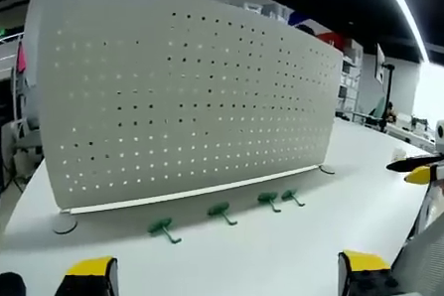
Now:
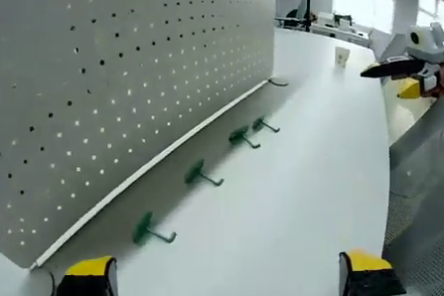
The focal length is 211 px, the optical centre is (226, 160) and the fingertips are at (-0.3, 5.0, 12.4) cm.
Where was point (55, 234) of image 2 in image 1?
[95, 201]
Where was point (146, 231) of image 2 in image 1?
[161, 229]
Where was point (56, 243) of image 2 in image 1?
[91, 207]
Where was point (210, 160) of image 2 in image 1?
[234, 207]
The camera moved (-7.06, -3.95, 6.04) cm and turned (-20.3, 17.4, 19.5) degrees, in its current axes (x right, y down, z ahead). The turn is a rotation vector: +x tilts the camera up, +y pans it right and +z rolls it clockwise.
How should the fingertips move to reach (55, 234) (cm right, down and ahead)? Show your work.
Match in image 1: (95, 201)
Lens distortion: too large to triangulate
Depth by eye ~ 19.8 cm
Right of the camera ~ -23.0 cm
Down from the camera ~ 9.9 cm
From the fingertips = (right, down, depth) - fingertips = (-23.0, 9.9, 19.8) - (-0.3, 5.0, 12.4) = (-22.7, 4.9, 7.4) cm
Would closing now pinch that exact spot? no
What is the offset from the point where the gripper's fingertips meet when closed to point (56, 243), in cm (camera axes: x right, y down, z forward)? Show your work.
Match in image 1: (91, 207)
Lens distortion: too large to triangulate
Depth by eye ~ 20.1 cm
Right of the camera ~ -23.6 cm
Down from the camera ~ 11.5 cm
From the fingertips = (right, down, depth) - fingertips = (-23.6, 11.5, 20.1) - (-0.3, 5.0, 12.4) = (-23.3, 6.5, 7.7) cm
Would closing now pinch that exact spot? no
